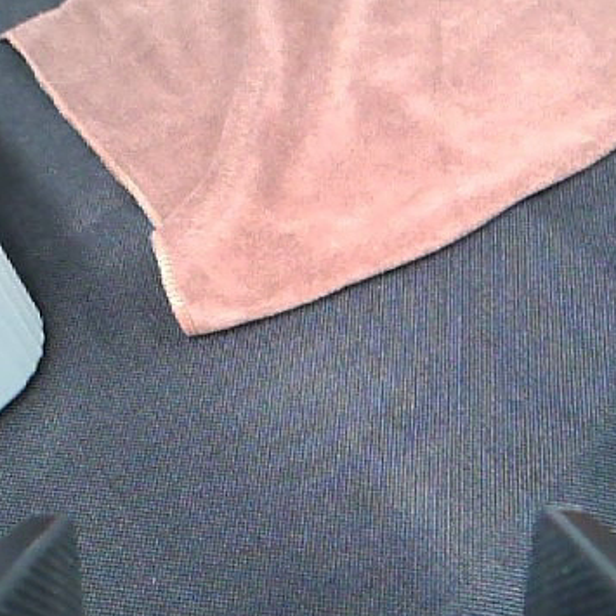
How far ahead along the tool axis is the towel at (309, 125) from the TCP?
37.8 cm
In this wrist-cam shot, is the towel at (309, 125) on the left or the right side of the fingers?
right
